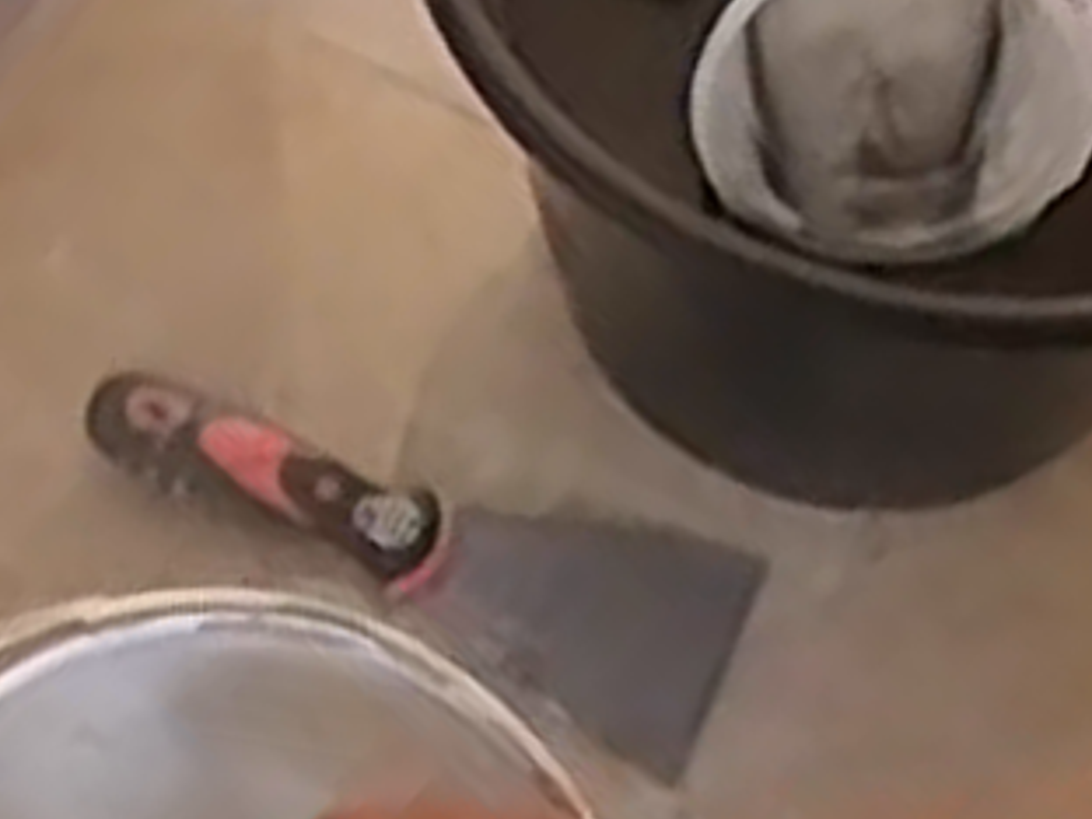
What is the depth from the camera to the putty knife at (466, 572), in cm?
76.2
